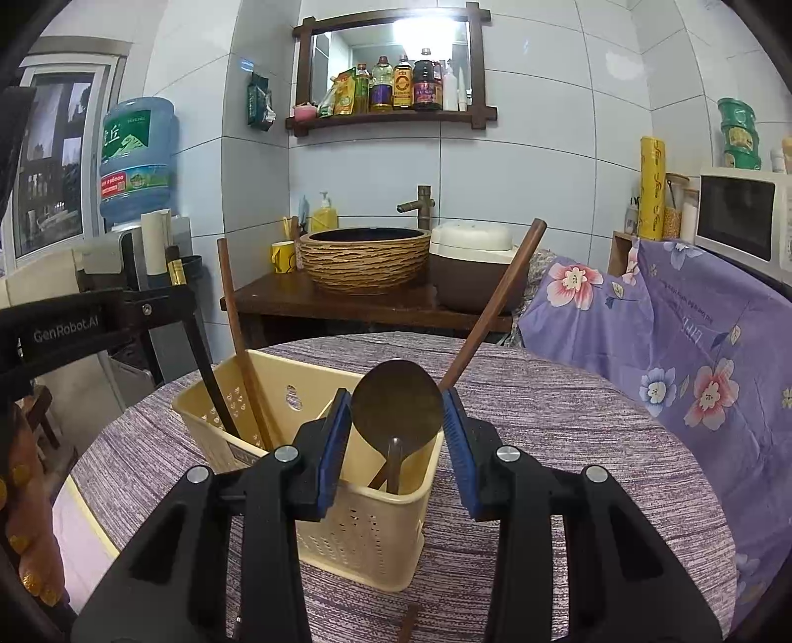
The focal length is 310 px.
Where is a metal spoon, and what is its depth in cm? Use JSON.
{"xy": [397, 402], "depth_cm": 11.8}
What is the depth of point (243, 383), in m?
0.187
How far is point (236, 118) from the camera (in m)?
0.697
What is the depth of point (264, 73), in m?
0.734
